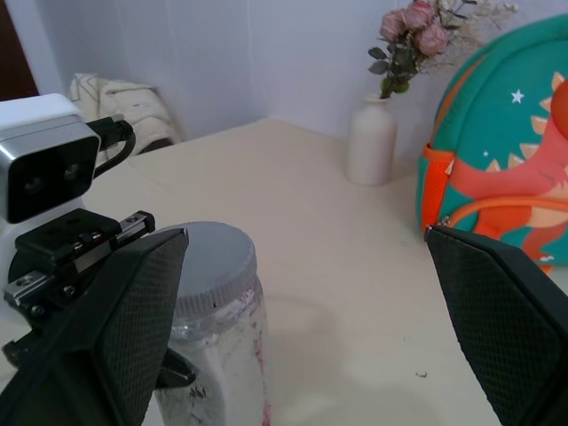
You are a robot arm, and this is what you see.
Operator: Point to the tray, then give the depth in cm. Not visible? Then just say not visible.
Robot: not visible
Operator: Can the camera see the lid right now? Write 1 for yes and 0 for no.
Robot: 1
Operator: What's the distance to the spot at pixel (541, 204) from the camera position? Reply in plain English.
Robot: From the viewpoint of this photo, the spot at pixel (541, 204) is 37.1 cm away.
